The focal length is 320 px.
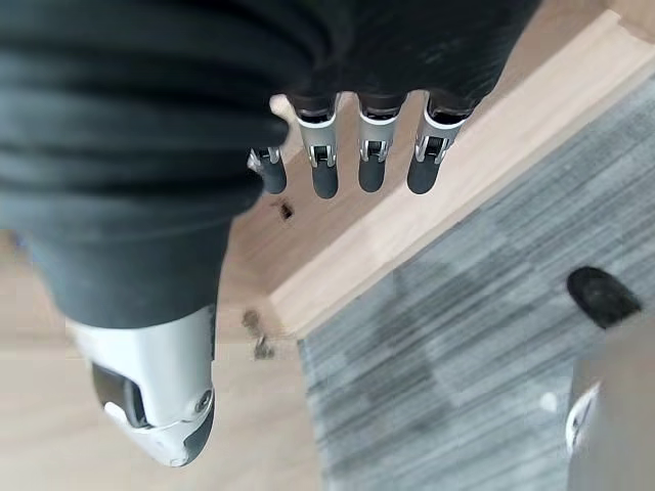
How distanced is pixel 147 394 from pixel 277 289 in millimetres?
604

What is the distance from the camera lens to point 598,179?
0.535 m

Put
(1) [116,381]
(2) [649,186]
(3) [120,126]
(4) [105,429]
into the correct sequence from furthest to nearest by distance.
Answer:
(2) [649,186], (4) [105,429], (1) [116,381], (3) [120,126]

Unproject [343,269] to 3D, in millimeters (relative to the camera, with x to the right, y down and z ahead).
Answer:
(59, 20, 631)

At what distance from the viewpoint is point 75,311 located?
5.6cm

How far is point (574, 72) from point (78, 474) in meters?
0.830

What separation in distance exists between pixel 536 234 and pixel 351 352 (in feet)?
1.329

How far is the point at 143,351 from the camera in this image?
6.3 centimetres

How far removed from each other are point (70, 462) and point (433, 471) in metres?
0.554

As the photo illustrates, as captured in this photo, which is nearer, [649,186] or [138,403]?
[138,403]

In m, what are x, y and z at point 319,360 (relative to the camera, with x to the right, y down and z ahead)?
(0.014, 0.220, 0.697)

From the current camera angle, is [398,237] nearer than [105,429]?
No

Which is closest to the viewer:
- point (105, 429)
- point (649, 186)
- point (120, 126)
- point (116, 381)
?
point (120, 126)

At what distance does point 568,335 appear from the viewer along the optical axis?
52.0 centimetres

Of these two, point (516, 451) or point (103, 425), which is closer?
point (103, 425)

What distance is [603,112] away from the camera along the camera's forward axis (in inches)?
21.08

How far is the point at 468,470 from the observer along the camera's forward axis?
54.8cm

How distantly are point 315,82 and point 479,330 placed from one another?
24.02 inches

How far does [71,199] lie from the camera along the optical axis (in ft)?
0.134

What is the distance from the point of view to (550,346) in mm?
527

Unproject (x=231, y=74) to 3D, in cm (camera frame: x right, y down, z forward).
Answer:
(-1.1, -2.6, 4.5)

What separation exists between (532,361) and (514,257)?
0.584 ft

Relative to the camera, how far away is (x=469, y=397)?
0.565m
